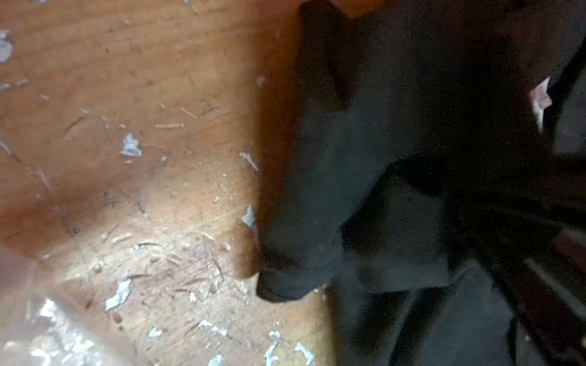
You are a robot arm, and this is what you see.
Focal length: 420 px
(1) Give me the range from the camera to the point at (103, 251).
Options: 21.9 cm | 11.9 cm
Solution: 11.9 cm
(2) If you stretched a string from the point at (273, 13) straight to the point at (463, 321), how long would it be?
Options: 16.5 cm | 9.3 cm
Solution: 16.5 cm
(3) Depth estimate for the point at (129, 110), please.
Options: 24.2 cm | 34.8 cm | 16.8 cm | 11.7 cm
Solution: 11.7 cm
